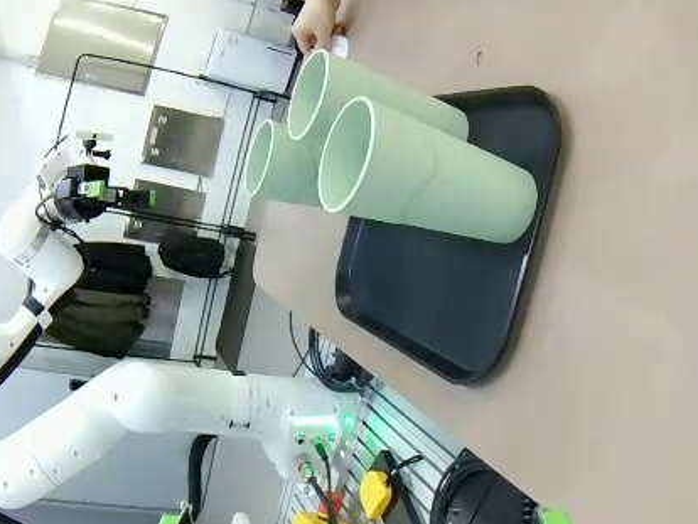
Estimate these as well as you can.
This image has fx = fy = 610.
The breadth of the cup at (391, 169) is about 7.3 cm.
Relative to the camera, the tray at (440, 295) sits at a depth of 57.6 cm.
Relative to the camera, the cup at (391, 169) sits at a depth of 39.8 cm.
